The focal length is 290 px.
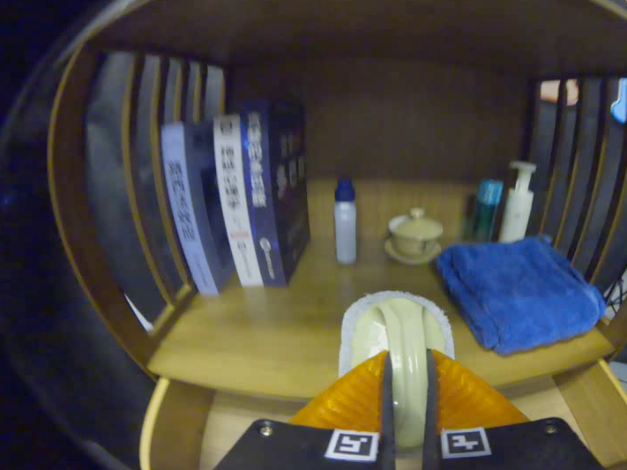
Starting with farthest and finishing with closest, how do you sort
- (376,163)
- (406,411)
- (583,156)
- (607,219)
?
1. (376,163)
2. (583,156)
3. (607,219)
4. (406,411)

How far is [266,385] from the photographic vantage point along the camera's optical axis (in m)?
0.234

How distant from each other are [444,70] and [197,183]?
0.412 m

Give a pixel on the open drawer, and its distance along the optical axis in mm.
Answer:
(599, 415), 138 mm

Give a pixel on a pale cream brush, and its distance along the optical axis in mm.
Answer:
(406, 358), 120 mm

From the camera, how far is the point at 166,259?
329mm

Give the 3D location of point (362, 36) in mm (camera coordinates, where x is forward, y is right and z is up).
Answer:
(285, 32, 292)

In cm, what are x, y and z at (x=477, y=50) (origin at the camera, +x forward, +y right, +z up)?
(27.2, 19.1, 30.0)

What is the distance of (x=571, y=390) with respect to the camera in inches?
8.22

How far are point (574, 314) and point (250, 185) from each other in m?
0.394

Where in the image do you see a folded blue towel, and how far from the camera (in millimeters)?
(517,291), 235 millimeters

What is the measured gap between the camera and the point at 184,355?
27.3cm

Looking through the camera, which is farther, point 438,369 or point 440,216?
point 440,216

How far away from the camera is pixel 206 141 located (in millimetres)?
329

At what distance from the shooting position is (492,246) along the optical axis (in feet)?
1.058

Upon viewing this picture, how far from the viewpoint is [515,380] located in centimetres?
18.6

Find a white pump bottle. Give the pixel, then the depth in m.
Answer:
[519, 202], 0.360 m

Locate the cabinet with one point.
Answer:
(73, 180)

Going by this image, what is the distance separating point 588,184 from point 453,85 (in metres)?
0.280

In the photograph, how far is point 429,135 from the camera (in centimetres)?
41.8

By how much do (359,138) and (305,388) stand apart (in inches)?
15.80

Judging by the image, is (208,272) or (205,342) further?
(208,272)
